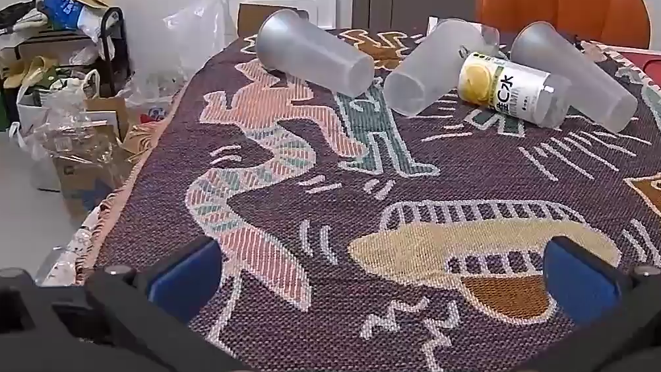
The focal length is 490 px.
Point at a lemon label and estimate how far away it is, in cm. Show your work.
Pixel: (501, 86)
Endpoints: (460, 72), (538, 97)
Span in the image = sqrt((538 - 460)^2 + (97 - 72)^2) = 82 px
Actual span ≈ 9.8 cm
Depth = focal length * actual span / span in the image = 490 * 9.8 / 82 = 58.6 cm
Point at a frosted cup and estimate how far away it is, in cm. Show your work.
Pixel: (289, 44)
Endpoints: (302, 79), (328, 33)
Span in the image = sqrt((328 - 302)^2 + (79 - 33)^2) = 53 px
Actual span ≈ 6.7 cm
Depth = focal length * actual span / span in the image = 490 * 6.7 / 53 = 61.9 cm
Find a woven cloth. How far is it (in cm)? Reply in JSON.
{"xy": [380, 241], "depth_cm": 38.1}
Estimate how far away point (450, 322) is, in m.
0.315
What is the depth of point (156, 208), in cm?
39.6
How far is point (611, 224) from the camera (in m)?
0.409
